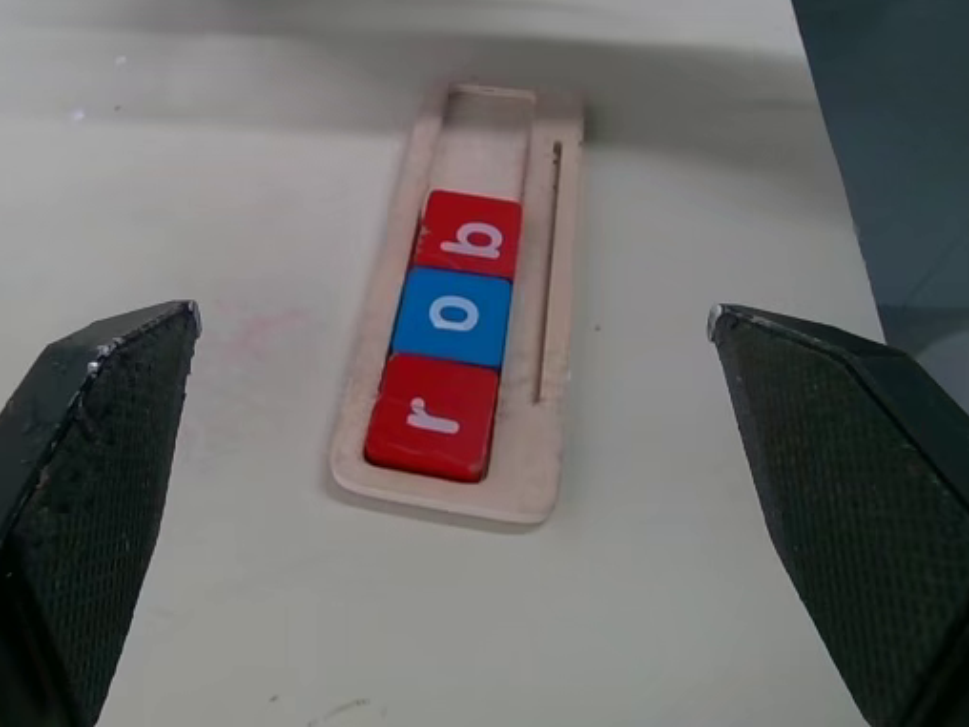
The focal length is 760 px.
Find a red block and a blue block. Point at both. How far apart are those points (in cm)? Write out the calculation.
Red block: at (432, 420), depth ≈ 19.6 cm
Blue block: at (453, 317), depth ≈ 21.6 cm
Offset across the image ≈ 2.7 cm
Depth offset = 21.6 - 19.6 = 2.0 cm
Straight-line distance = √(offset across the image² + depth offset²) = √(2.7² + 2.0²) = 3.4 cm
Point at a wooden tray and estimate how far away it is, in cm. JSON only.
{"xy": [504, 144], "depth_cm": 26.6}
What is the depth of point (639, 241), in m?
0.243
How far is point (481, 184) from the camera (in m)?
0.254
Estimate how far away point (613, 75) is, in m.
0.295
